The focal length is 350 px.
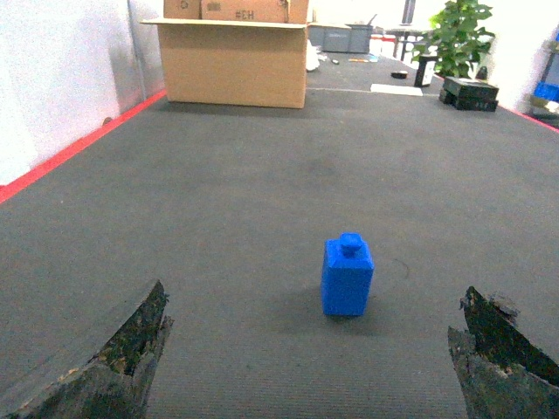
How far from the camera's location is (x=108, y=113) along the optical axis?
0.98 meters

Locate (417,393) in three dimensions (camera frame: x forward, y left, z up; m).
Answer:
(0.316, -0.117, -0.157)

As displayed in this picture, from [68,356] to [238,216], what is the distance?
0.50 meters

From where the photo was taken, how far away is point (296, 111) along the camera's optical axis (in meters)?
1.14

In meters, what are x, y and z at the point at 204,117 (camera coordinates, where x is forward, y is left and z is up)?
(1.038, 0.241, 0.298)

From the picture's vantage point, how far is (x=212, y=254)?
1.557 ft

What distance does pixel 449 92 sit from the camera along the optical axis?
4.283 feet

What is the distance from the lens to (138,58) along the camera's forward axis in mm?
1149

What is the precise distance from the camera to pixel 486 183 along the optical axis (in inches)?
28.07

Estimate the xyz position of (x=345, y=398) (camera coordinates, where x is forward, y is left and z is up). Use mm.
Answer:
(312, -52, -159)

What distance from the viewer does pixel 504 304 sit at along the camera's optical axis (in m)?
0.09

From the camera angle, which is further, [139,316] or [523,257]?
[523,257]

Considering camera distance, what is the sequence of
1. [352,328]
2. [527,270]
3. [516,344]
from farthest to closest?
[527,270] → [352,328] → [516,344]

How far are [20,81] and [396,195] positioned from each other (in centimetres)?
74.1

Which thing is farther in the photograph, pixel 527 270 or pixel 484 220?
pixel 484 220

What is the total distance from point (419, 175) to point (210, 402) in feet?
1.99

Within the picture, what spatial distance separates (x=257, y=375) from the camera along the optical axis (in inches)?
12.79

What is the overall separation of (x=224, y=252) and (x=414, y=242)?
272 millimetres

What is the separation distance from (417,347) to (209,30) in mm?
1045

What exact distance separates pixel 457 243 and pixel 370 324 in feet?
0.74

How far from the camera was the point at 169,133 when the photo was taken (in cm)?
90.1

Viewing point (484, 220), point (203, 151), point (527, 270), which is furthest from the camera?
point (203, 151)

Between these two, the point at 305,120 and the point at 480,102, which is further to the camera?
the point at 480,102
